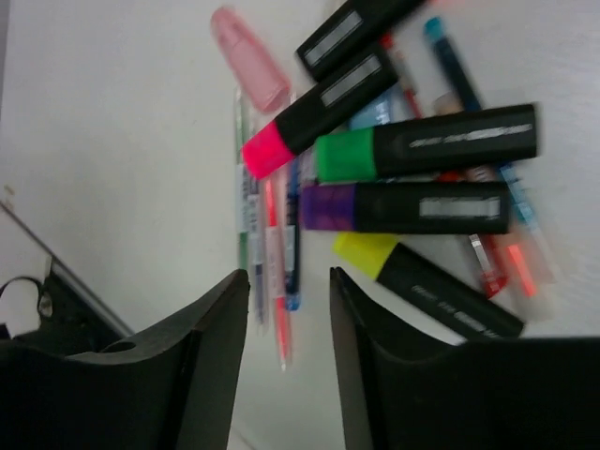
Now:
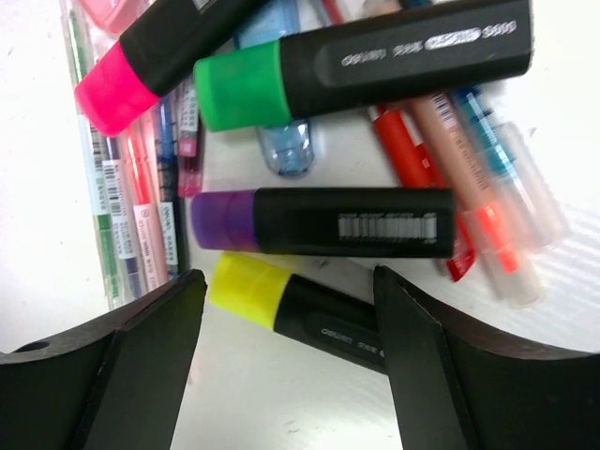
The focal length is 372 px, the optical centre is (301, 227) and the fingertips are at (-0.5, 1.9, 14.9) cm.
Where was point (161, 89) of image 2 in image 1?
[297, 151]
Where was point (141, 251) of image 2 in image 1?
[267, 259]
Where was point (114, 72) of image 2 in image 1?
[269, 140]
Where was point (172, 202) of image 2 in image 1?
[295, 225]
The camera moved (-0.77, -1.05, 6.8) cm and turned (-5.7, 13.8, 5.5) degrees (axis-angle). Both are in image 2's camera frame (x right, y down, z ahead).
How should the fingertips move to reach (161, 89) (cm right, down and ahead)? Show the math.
Same point in image 1: (297, 151)
Lens distortion: small
With the camera's turn undone = (297, 151) rotated by (5.7, -13.8, -5.5) degrees = (194, 113)
Parallax in x = 194 − 161 = 33 px
Pixels from centre = 194 − 301 = -107 px
Depth = (focal length × move right − pixels from centre × move ahead) ÷ parallax = (372 × (-0.77) − (-107) × 6.8) ÷ 33 = (-286.44 − (-727.6)) ÷ 33 = 441.16 ÷ 33 = 13.4 cm
Right of the camera = (x − centre x) × depth ÷ focal length = (161 − 301) × 13.4 ÷ 372 = -5.0 cm
Down from the camera = (y − centre y) × depth ÷ focal length = (89 − 227) × 13.4 ÷ 372 = -5.0 cm
Offset = (right, down, depth) − fingertips = (-5.0, -5.0, 13.4) − (-0.5, 1.9, 14.9) = (-4.5, -6.9, -1.5) cm
Would the fingertips close on that exact spot? no
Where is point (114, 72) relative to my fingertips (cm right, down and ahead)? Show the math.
Same point in image 1: (269, 140)
Lens distortion: small
With the camera's turn undone = (269, 140) rotated by (5.7, -13.8, -5.5) degrees = (162, 102)
Parallax in x = 162 − 114 = 48 px
Pixels from centre = 162 − 301 = -139 px
Depth = (focal length × move right − pixels from centre × move ahead) ÷ parallax = (372 × (-0.77) − (-139) × 6.8) ÷ 48 = (-286.44 − (-945.2)) ÷ 48 = 658.76 ÷ 48 = 13.7 cm
Right of the camera = (x − centre x) × depth ÷ focal length = (114 − 301) × 13.7 ÷ 372 = -6.9 cm
Down from the camera = (y − centre y) × depth ÷ focal length = (72 − 227) × 13.7 ÷ 372 = -5.7 cm
Offset = (right, down, depth) − fingertips = (-6.9, -5.7, 13.7) − (-0.5, 1.9, 14.9) = (-6.4, -7.6, -1.2) cm
Would the fingertips close on that exact spot? no
